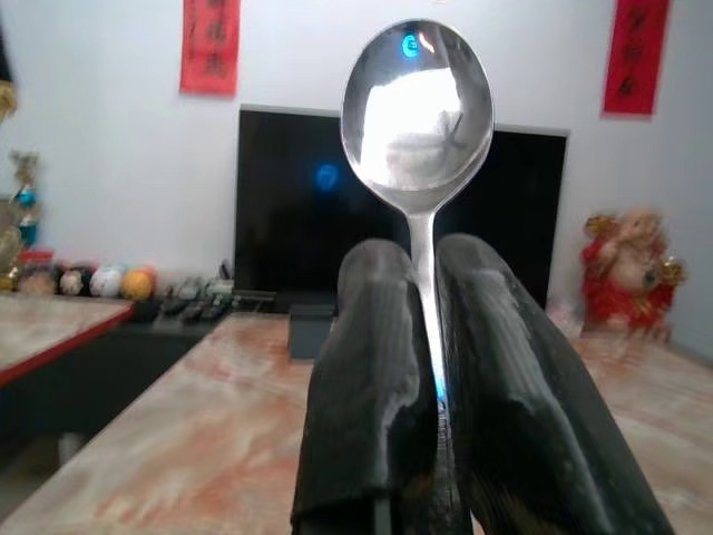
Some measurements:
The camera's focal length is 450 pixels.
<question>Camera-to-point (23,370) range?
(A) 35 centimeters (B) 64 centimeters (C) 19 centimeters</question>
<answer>B</answer>
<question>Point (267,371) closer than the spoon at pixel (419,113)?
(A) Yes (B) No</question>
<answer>B</answer>
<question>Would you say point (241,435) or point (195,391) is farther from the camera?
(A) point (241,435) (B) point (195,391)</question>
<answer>B</answer>
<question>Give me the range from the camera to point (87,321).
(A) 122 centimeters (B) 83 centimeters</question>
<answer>B</answer>
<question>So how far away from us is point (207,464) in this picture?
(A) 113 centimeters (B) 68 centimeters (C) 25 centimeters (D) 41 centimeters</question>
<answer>D</answer>
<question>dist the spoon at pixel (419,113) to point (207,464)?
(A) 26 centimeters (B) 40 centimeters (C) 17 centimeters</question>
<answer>B</answer>
